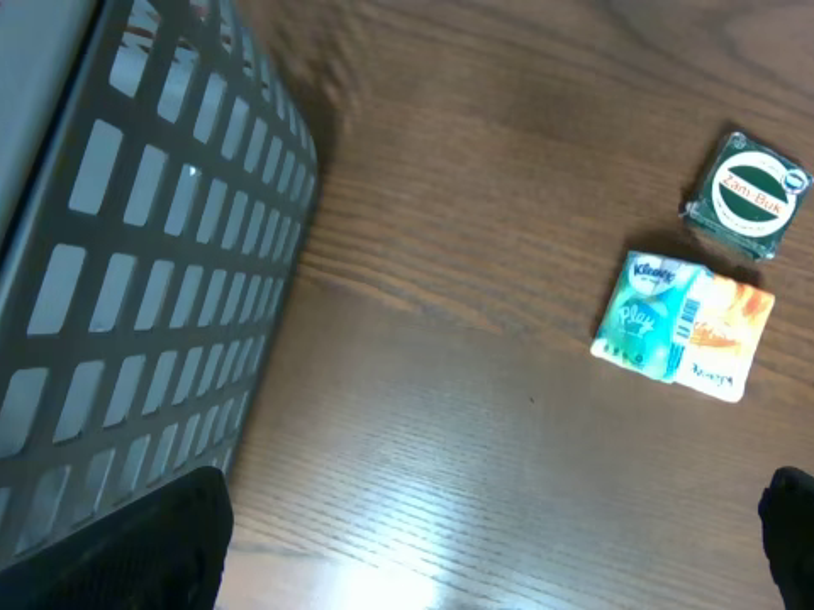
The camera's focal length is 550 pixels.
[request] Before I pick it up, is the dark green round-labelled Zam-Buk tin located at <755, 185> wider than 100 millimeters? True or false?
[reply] false
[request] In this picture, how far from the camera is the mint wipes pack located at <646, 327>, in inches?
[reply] 13.4 inches
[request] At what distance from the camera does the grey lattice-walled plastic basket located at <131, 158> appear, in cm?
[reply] 17.0 centimeters
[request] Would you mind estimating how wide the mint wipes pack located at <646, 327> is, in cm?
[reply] 5.3 centimeters
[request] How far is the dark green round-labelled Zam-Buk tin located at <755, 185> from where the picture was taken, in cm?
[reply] 35.9 centimeters
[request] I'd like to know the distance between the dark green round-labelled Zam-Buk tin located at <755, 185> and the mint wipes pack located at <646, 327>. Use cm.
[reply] 12.2 centimeters
